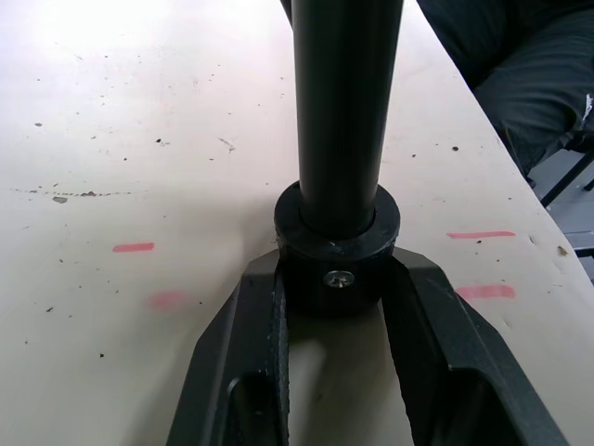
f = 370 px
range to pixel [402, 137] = 6 inches
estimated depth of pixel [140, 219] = 5 inches
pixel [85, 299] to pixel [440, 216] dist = 4 inches
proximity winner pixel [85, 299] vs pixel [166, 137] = Pixel [85, 299]
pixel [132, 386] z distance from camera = 3 inches
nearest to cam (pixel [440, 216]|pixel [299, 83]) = Pixel [299, 83]
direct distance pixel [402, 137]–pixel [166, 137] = 4 inches
